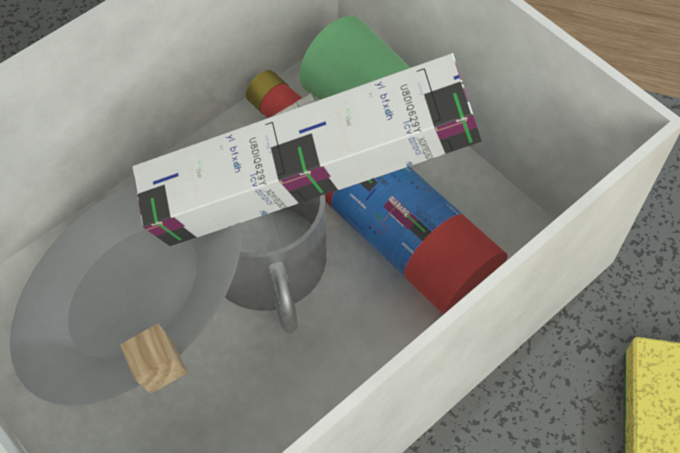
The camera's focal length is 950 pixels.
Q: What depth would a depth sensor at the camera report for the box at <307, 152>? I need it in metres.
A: 0.55 m
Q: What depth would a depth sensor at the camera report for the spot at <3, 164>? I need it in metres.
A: 0.62 m
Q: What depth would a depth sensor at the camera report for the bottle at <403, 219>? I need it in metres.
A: 0.64 m
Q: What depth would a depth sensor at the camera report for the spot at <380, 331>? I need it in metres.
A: 0.66 m
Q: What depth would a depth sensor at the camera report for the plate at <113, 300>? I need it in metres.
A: 0.61 m
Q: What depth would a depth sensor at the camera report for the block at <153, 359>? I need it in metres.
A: 0.52 m
